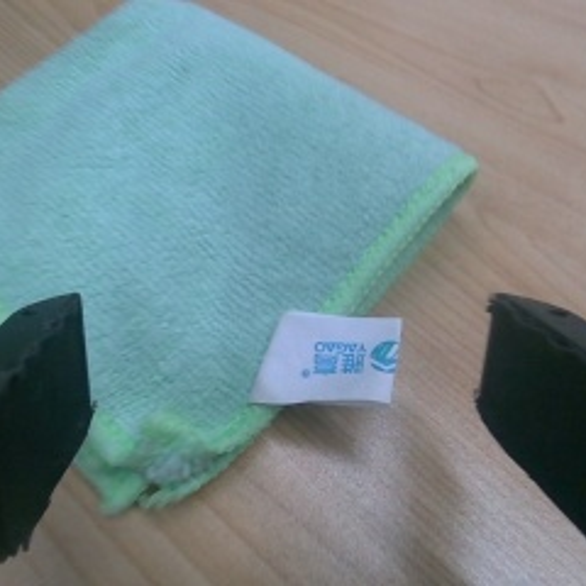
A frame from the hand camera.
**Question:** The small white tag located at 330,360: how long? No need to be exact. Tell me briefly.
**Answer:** Approximately 1 inch.

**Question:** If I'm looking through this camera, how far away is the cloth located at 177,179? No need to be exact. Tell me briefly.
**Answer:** Looks like 6 inches.

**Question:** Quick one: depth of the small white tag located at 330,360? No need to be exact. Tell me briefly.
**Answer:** 5 inches or so.

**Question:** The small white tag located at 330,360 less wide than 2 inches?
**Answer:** yes

